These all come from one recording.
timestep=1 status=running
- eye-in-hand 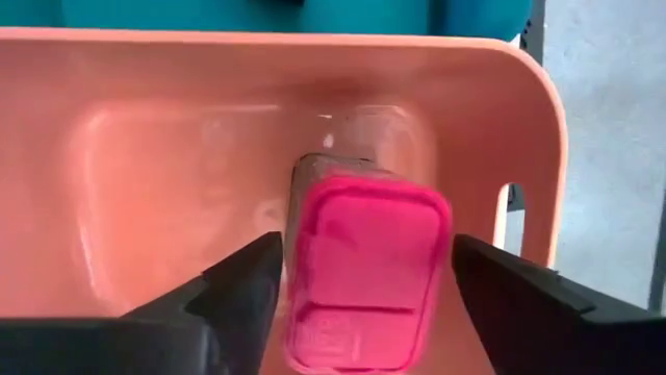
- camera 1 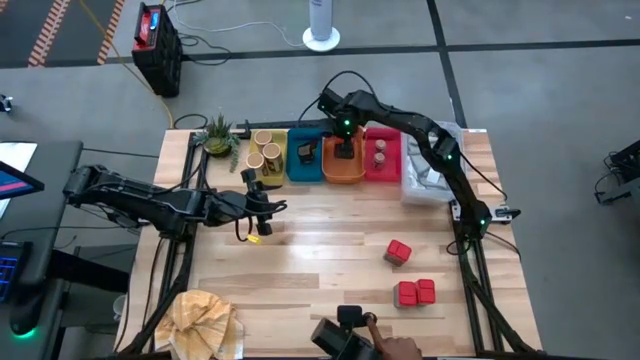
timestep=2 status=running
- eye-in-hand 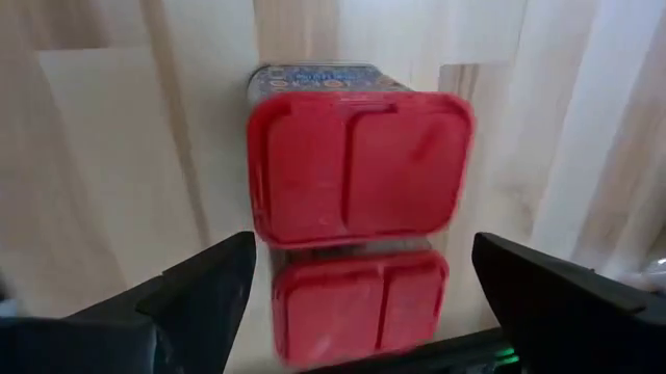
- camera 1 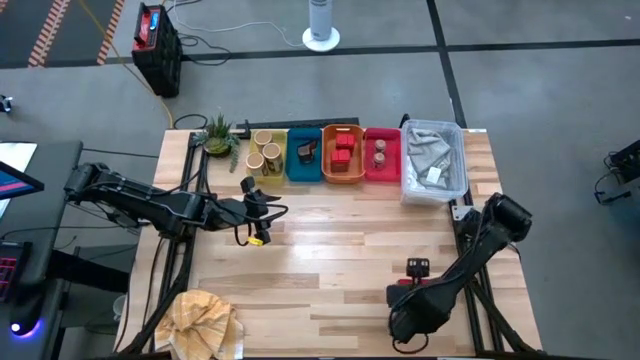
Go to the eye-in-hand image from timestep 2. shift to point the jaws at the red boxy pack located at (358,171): 0 inches left, 1 inch up.
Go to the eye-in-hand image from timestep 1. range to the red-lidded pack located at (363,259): 4 inches.
